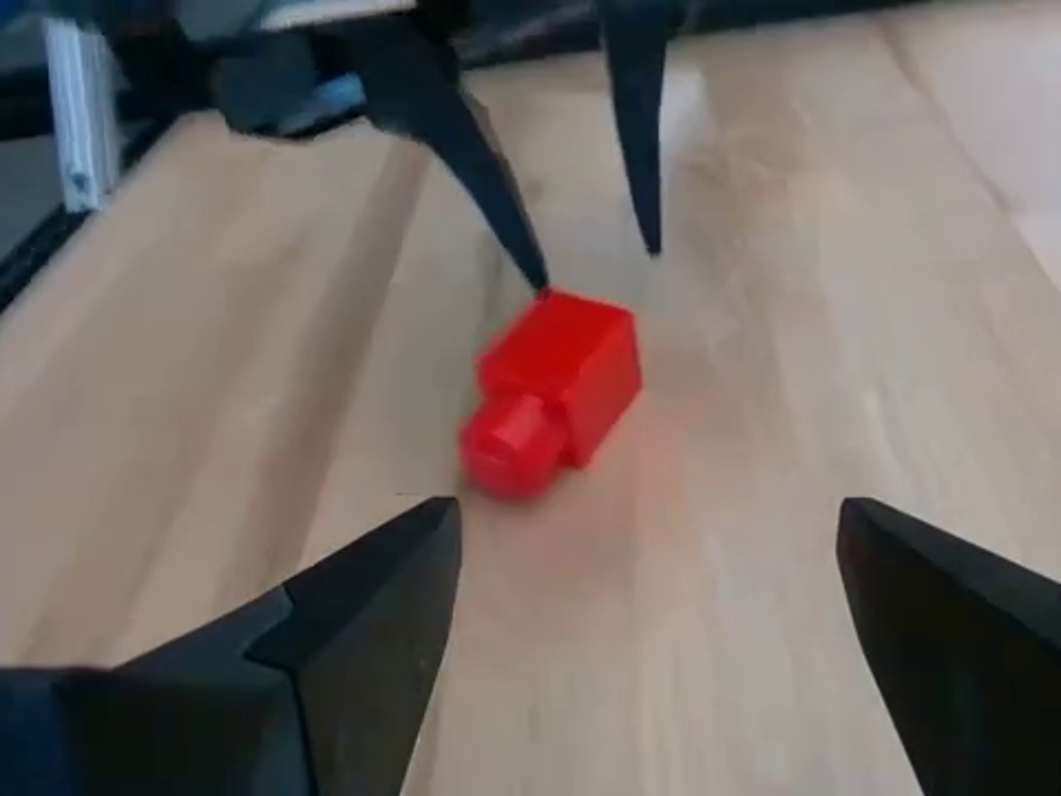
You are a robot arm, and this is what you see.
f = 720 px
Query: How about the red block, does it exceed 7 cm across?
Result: no
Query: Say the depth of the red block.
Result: roughly 19.2 cm
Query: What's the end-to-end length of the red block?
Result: roughly 6.2 cm
